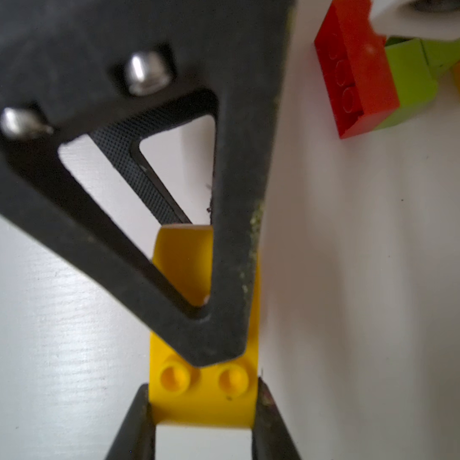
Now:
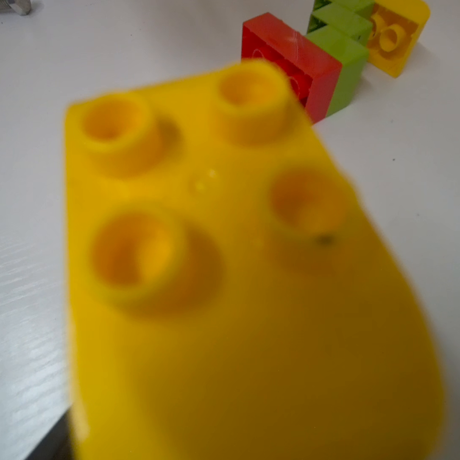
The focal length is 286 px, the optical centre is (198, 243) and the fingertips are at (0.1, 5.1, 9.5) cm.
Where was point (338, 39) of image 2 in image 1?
[418, 62]
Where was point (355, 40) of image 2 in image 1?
[436, 66]
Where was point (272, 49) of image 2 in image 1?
[345, 51]
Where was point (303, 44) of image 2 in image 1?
[377, 61]
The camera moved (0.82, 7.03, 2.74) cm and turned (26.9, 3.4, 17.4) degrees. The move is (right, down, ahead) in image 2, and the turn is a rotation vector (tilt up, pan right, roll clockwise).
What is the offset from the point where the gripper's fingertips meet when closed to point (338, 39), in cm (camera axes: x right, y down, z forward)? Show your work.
Match in image 1: (418, 62)
Lens distortion: small
With the camera's turn undone = (418, 62) rotated by (-26.9, -3.4, -17.4) degrees = (324, 177)
Parallax in y = 177 − 39 = 138 px
Pixels from centre = 177 − 243 = -66 px
Depth = (focal length × move down − pixels from centre × move ahead) / parallax = (286 × 7.03 − (-66) × 2.74) / 138 = (2010.58 − (-180.84)) / 138 = 2191.42 / 138 = 15.9 cm
Right of the camera ≈ 7.8 cm
Down from the camera ≈ -10.6 cm
Offset = (right, down, depth) − fingertips = (7.8, -10.6, 15.9) − (0.1, 5.1, 9.5) = (7.7, -15.7, 6.4) cm
If I closed now, would that point be between the fingertips? no
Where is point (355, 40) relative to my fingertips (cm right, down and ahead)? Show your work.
Match in image 1: (436, 66)
Lens distortion: small
With the camera's turn undone = (436, 66) rotated by (-26.9, -3.4, -17.4) degrees = (338, 175)
Parallax in y = 175 − 40 = 135 px
Pixels from centre = 175 − 243 = -68 px
Depth = (focal length × move down − pixels from centre × move ahead) / parallax = (286 × 7.03 − (-68) × 2.74) / 135 = (2010.58 − (-186.32)) / 135 = 2196.9 / 135 = 16.3 cm
Right of the camera ≈ 9.0 cm
Down from the camera ≈ -10.8 cm
Offset = (right, down, depth) − fingertips = (9.0, -10.8, 16.3) − (0.1, 5.1, 9.5) = (8.9, -15.9, 6.8) cm
If I closed now, would that point be between the fingertips? no
